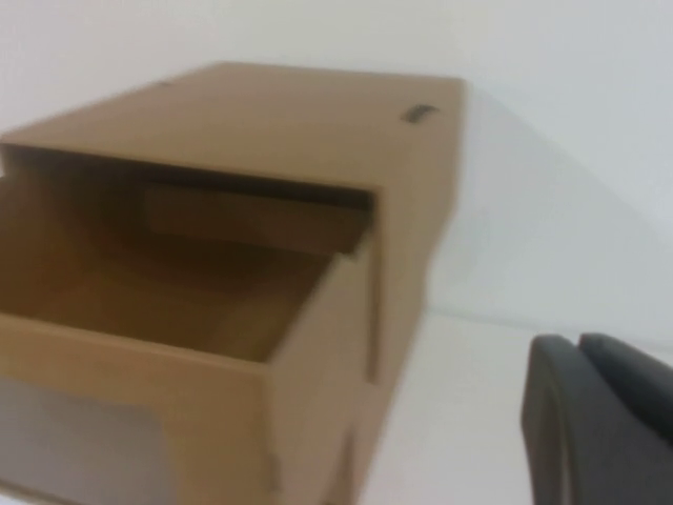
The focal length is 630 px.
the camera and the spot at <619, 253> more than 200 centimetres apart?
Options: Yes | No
No
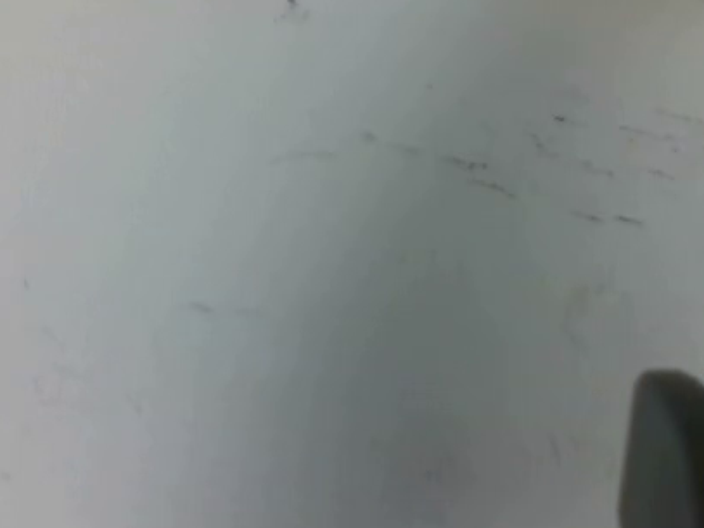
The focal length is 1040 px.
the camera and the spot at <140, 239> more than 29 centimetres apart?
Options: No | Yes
Yes
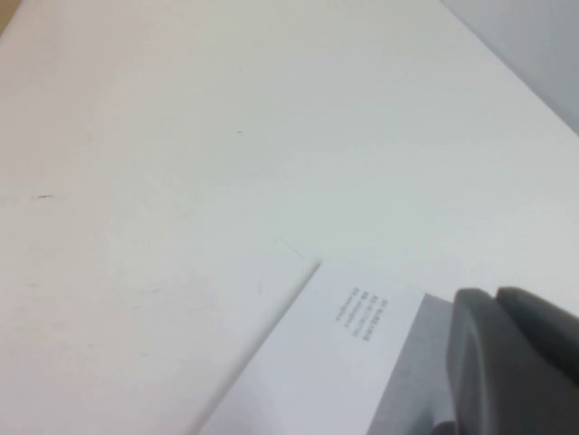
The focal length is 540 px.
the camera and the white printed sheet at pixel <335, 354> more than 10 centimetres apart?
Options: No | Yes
Yes
